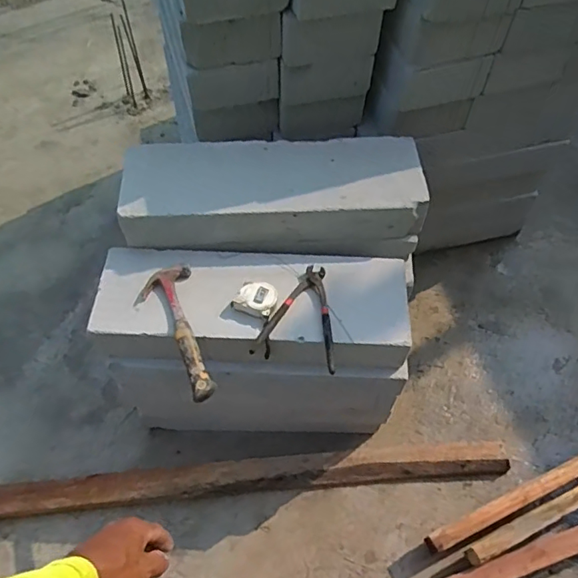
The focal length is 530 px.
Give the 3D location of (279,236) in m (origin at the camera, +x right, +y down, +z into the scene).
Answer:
(-0.019, -0.107, 1.059)

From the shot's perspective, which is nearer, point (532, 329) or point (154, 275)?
point (154, 275)

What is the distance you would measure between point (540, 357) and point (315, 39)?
1.092 meters

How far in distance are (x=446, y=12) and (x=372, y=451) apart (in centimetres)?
102.0

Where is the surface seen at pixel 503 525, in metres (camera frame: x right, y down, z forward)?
(0.488, 0.538, 1.189)

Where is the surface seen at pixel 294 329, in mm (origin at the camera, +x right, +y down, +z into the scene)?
(11, 75, 975)

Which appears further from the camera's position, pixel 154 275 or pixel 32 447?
pixel 32 447

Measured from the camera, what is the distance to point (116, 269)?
1063mm

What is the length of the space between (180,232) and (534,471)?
1.065m

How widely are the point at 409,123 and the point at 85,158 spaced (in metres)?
1.312

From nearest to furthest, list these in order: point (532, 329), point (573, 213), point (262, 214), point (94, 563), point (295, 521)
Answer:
point (94, 563) < point (262, 214) < point (295, 521) < point (532, 329) < point (573, 213)

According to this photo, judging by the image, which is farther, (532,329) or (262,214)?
(532,329)

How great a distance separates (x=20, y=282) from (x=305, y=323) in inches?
45.06

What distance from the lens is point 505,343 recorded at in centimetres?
157.5

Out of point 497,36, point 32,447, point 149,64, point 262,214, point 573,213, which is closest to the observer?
point 262,214

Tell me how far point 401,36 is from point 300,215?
1.441ft

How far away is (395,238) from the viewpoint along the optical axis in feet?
3.572

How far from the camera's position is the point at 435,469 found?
1.319 meters

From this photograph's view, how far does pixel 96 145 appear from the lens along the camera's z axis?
2.051 metres

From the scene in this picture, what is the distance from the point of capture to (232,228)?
1037 mm

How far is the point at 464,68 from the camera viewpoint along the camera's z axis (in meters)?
1.169

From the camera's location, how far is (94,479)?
1.304 metres

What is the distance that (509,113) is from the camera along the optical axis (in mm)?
1323
